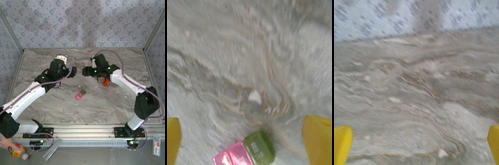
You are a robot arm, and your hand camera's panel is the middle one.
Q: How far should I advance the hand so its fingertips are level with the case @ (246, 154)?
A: 9.3 centimetres ahead.
